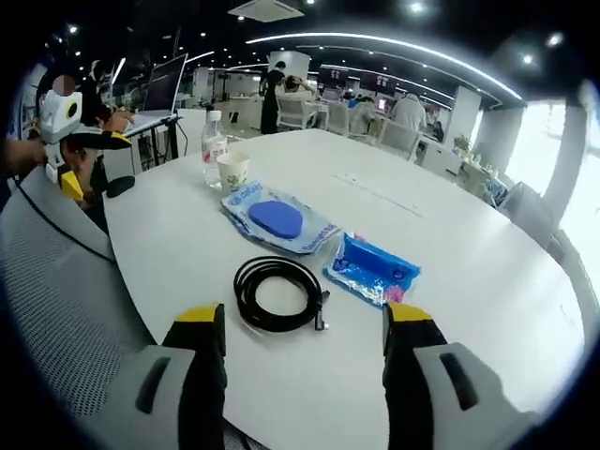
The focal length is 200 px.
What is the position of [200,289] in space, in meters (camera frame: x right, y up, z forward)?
(-0.137, -0.090, 0.226)

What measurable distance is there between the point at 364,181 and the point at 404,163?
1.539 feet

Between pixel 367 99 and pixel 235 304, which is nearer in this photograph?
pixel 235 304

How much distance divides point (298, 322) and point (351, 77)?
3789mm

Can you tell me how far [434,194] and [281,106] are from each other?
2.787m

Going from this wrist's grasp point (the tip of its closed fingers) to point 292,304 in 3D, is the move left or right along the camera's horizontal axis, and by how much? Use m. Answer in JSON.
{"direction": "left", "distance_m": 0.026}

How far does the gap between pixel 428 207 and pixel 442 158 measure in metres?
2.709

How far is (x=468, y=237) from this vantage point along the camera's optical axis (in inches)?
16.51

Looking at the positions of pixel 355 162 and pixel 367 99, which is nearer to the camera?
pixel 355 162

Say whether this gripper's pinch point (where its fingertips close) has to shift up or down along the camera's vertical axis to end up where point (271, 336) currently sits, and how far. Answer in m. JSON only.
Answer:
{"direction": "down", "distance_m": 0.074}

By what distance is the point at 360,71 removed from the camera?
8.498 ft

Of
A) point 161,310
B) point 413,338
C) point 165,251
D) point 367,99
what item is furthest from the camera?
point 367,99

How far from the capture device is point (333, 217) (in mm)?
403

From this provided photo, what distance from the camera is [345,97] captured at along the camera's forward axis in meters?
3.012

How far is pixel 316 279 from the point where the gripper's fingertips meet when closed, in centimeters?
12.8

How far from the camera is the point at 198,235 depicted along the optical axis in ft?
0.995

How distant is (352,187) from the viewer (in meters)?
0.530

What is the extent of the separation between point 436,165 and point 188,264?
3253mm

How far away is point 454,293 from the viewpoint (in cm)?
26.2

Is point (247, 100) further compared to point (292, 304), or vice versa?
point (247, 100)

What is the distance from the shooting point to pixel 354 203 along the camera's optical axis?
463 millimetres

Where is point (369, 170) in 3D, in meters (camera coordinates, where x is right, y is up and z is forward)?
(0.242, 0.187, 0.677)

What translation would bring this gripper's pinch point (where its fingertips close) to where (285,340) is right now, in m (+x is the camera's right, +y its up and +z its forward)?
(-0.031, -0.079, 0.065)

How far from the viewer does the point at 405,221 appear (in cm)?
43.3

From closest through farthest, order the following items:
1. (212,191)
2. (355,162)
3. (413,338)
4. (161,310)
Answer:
(413,338) → (161,310) → (212,191) → (355,162)

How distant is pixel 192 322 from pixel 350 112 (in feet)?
8.883

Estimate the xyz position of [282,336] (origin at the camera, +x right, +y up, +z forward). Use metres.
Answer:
(-0.024, -0.130, 0.197)
